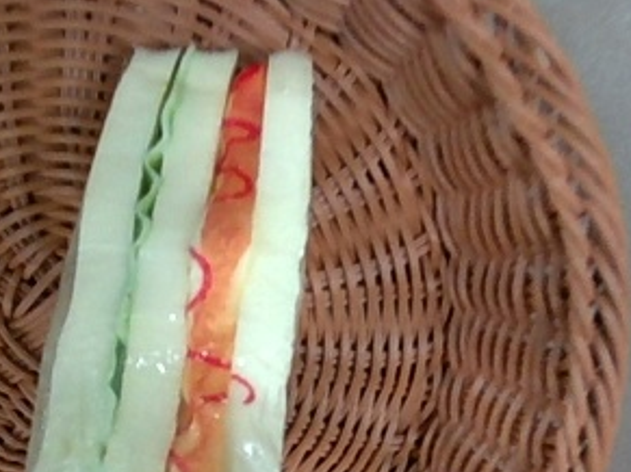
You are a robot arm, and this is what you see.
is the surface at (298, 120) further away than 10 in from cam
no

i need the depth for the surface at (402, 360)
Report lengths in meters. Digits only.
0.249

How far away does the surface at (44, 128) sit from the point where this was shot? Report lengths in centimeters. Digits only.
23.4

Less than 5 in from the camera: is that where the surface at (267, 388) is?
no

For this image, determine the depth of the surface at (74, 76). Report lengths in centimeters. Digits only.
23.0

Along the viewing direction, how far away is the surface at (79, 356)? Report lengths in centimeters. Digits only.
16.9

